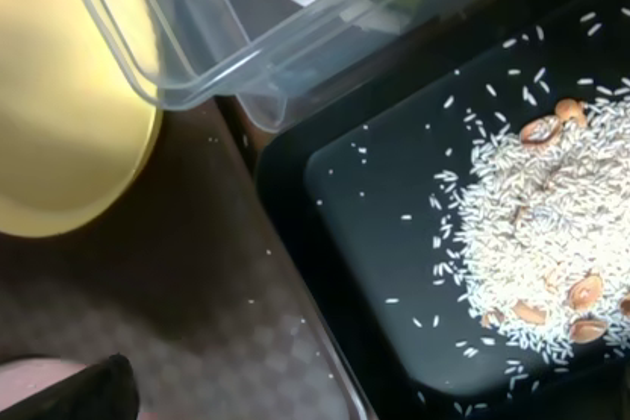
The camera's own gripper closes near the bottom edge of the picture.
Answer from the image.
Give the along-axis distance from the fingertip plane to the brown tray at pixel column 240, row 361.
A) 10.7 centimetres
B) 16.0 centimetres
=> B)
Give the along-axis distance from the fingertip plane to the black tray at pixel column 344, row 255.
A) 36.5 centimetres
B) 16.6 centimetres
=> B)
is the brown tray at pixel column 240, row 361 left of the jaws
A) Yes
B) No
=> A)
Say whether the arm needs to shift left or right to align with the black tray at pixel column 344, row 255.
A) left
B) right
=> A)
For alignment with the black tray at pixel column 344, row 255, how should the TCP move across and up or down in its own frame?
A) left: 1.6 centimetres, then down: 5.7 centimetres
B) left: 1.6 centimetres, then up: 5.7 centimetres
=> A)
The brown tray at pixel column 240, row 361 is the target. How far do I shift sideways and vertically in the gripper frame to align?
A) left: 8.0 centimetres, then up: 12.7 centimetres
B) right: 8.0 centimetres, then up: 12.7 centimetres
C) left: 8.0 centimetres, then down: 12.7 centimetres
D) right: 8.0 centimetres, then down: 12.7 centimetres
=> C)
